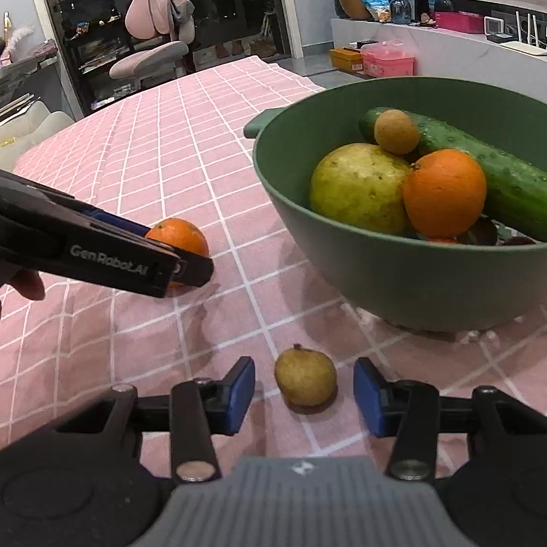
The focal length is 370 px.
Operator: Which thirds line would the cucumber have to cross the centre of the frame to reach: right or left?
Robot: left
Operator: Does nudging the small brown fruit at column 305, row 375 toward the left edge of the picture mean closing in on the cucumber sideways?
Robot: no
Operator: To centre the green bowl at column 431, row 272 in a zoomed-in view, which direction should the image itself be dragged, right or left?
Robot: left
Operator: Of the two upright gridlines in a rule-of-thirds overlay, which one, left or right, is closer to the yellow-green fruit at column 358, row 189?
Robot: right
